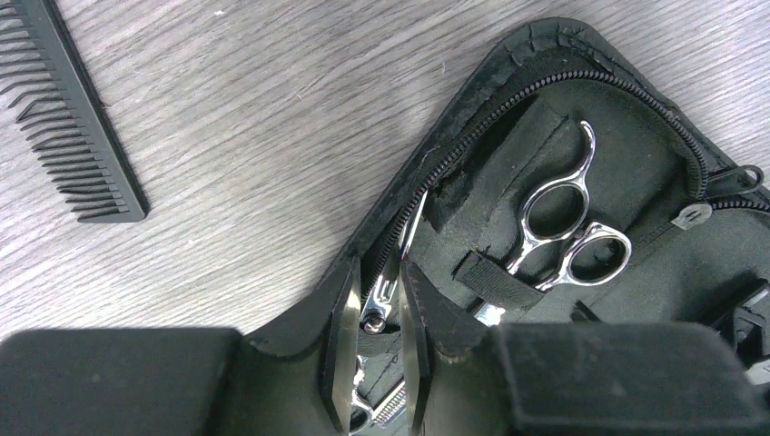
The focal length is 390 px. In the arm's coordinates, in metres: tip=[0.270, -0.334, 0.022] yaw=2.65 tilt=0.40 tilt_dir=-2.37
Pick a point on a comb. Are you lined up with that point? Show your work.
Comb: at (46, 86)
Where the gripper would land: (376, 267)
Error right in the image ≈ -0.094 m
Error up in the image ≈ 0.067 m
Image right, in the arm's axes = (cos(yaw), sin(yaw)) = (cos(2.65), sin(2.65)) = (-0.882, 0.472)
Image up, in the arm's axes = (-sin(yaw), cos(yaw)) = (-0.472, -0.882)
Move = error right · image right + error up · image up = -0.094 · (-0.882, 0.472) + 0.067 · (-0.472, -0.882) = (0.051, -0.103) m
New position = tip + move = (0.270, -0.334) + (0.051, -0.103) = (0.321, -0.437) m
Distance to move = √(0.051² + (-0.103)²) = 0.115 m
Lined up (within 0.02 m)? 0.115 ≥ 0.02, so no
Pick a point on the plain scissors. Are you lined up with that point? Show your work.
Plain scissors: at (597, 232)
Where the gripper would land: (376, 267)
Error right in the image ≈ 0.084 m
Error up in the image ≈ 0.013 m
Image right, in the arm's axes = (cos(yaw), sin(yaw)) = (cos(2.65), sin(2.65)) = (-0.882, 0.472)
Image up, in the arm's axes = (-sin(yaw), cos(yaw)) = (-0.472, -0.882)
Move = error right · image right + error up · image up = 0.084 · (-0.882, 0.472) + 0.013 · (-0.472, -0.882) = (-0.080, 0.028) m
New position = tip + move = (0.270, -0.334) + (-0.080, 0.028) = (0.190, -0.306) m
Distance to move = √((-0.080)² + 0.028²) = 0.085 m
Lined up (within 0.02 m)? 0.085 ≥ 0.02, so no
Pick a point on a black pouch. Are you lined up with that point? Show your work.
Black pouch: at (675, 194)
Where the gripper would land: (376, 267)
Error right in the image ≈ 0.109 m
Error up in the image ≈ 0.028 m
Image right, in the arm's axes = (cos(yaw), sin(yaw)) = (cos(2.65), sin(2.65)) = (-0.882, 0.472)
Image up, in the arm's axes = (-sin(yaw), cos(yaw)) = (-0.472, -0.882)
Move = error right · image right + error up · image up = 0.109 · (-0.882, 0.472) + 0.028 · (-0.472, -0.882) = (-0.109, 0.027) m
New position = tip + move = (0.270, -0.334) + (-0.109, 0.027) = (0.161, -0.307) m
Distance to move = √((-0.109)² + 0.027²) = 0.112 m
Lined up (within 0.02 m)? 0.112 ≥ 0.02, so no
